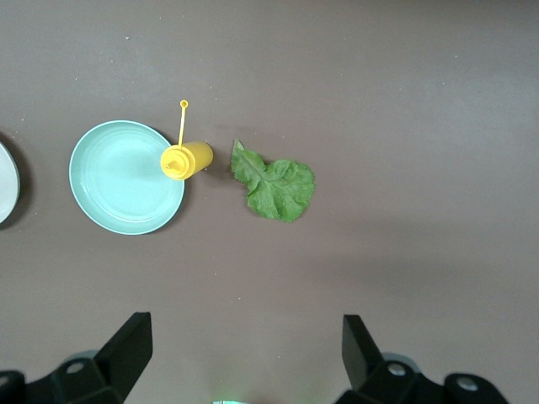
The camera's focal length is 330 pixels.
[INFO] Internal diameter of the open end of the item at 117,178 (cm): 18.1
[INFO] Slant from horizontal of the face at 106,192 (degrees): 4
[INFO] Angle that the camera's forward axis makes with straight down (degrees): 12
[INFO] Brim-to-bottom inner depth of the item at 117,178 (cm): 1.8
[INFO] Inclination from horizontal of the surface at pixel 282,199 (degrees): 8
